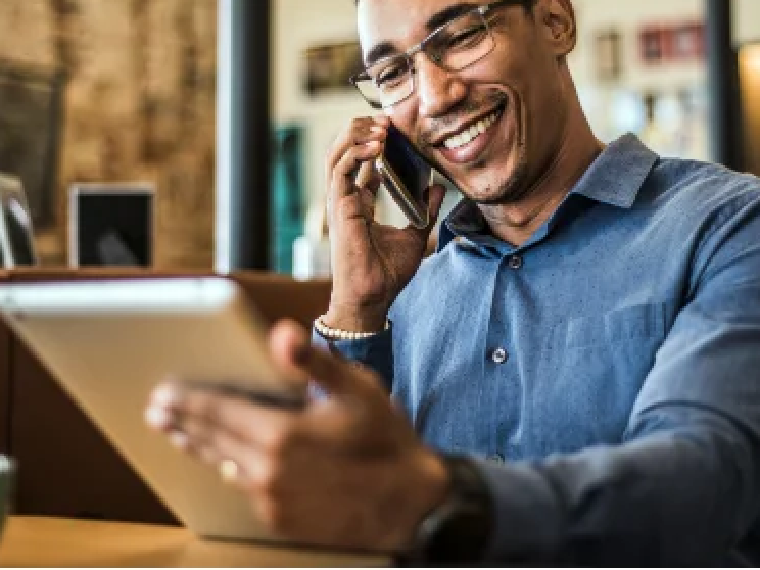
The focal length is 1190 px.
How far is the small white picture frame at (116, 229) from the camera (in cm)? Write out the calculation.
Edges: (68, 224), (153, 224)
Real size ≈ 18.3 cm
Size in pixels = 153 − 68 = 85 px
Depth = focal length × real size ÷ size in pixels = 1190 × 18.3 ÷ 85 = 256.2 cm
